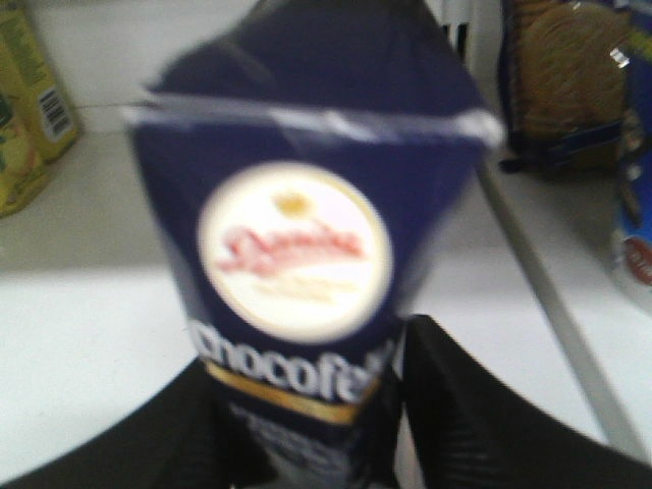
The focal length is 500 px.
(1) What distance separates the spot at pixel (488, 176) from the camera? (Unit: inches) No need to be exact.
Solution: Around 11 inches
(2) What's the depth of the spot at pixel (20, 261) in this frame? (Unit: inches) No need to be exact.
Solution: Around 10 inches
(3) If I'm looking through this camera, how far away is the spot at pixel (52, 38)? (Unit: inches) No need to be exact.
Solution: Around 13 inches
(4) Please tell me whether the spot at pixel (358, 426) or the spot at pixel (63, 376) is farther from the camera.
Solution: The spot at pixel (63, 376)
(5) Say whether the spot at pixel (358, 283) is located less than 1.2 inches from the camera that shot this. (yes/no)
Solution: No
